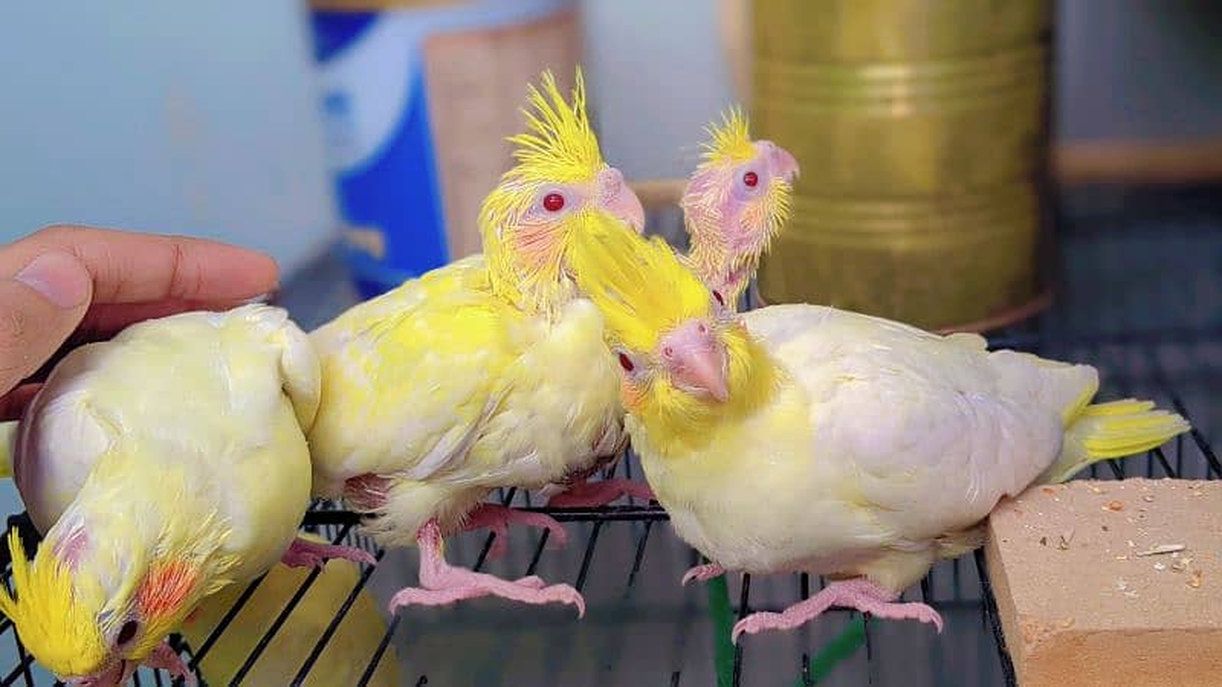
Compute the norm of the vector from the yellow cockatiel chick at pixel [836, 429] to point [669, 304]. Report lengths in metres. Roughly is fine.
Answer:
Estimated: 0.05 m.
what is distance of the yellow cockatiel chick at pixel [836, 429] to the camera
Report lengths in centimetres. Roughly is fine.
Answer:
It's about 39 cm away.
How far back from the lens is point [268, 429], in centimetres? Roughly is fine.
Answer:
It's roughly 40 cm from the lens.
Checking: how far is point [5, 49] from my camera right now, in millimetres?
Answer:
Looks like 495 mm.
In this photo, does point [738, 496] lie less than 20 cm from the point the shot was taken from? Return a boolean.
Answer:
False
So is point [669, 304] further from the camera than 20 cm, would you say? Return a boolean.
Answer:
True
